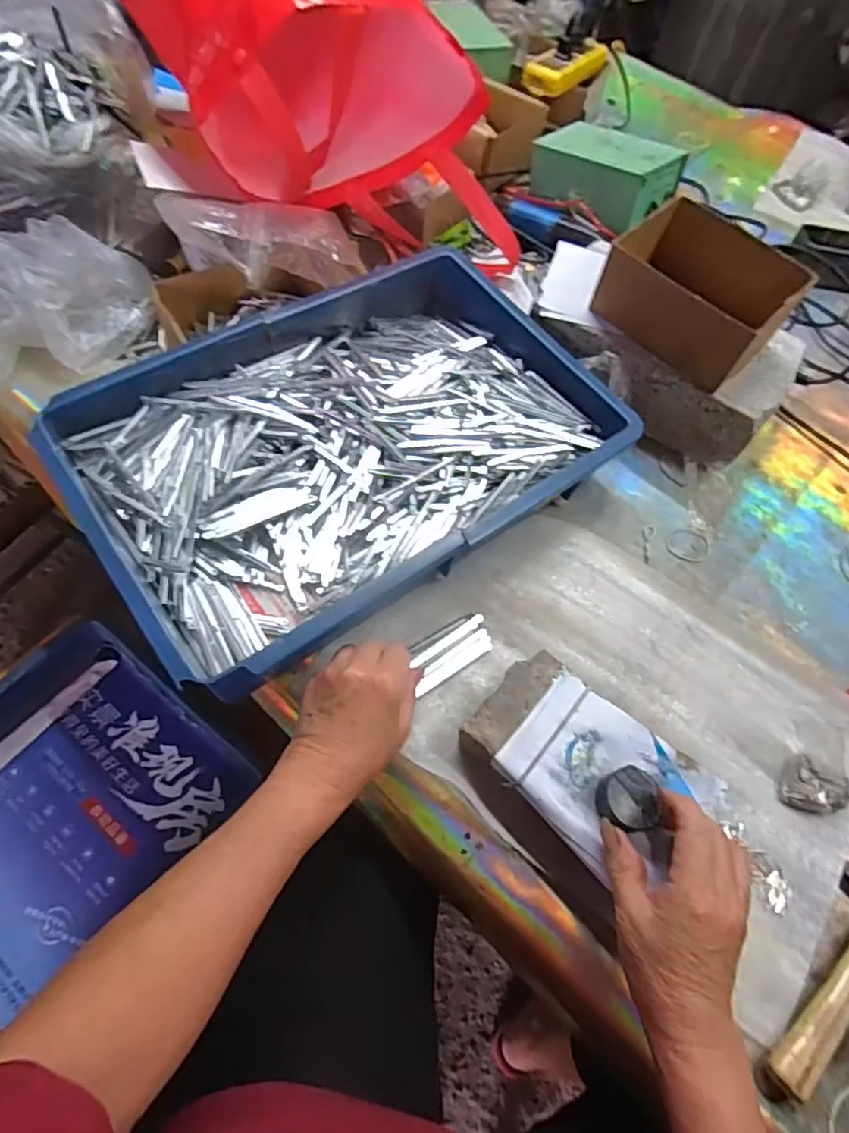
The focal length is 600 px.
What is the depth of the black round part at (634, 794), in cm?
38.9
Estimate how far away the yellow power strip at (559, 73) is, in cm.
84.2
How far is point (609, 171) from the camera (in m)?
0.676
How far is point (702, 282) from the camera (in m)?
0.523
